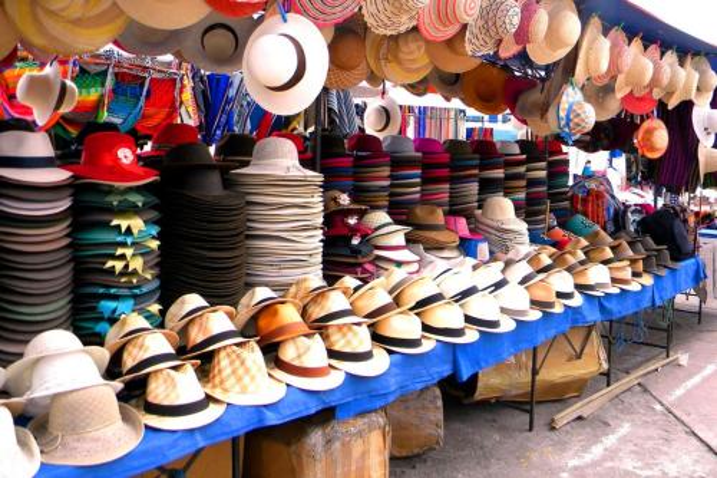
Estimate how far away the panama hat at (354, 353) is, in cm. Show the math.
Edge pixels: (327, 354), (388, 354)
True span ≈ 24.0 cm
Span in the image = 388 - 327 = 61 px
Focal length ≈ 650 px
Distance from the camera = focal length · true span / span in the image = 650 · 24.0 / 61 = 255.7 cm
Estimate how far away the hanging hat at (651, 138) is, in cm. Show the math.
Edge pixels: (652, 116), (652, 159)
True span ≈ 37.1 cm
Span in the image = 159 - 116 = 43 px
Distance from the camera = focal length · true span / span in the image = 650 · 37.1 / 43 = 560.8 cm
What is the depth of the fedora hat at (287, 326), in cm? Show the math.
Edge pixels: (257, 340), (308, 325)
True span ≈ 19.4 cm
Span in the image = √((308 - 257)² + (340 - 325)²) = 53 px
Distance from the camera = focal length · true span / span in the image = 650 · 19.4 / 53 = 237.9 cm
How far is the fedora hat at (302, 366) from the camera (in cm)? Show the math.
Edge pixels: (270, 373), (346, 374)
True span ≈ 27.5 cm
Span in the image = √((346 - 270)² + (374 - 373)²) = 76 px
Distance from the camera = focal length · true span / span in the image = 650 · 27.5 / 76 = 235.2 cm
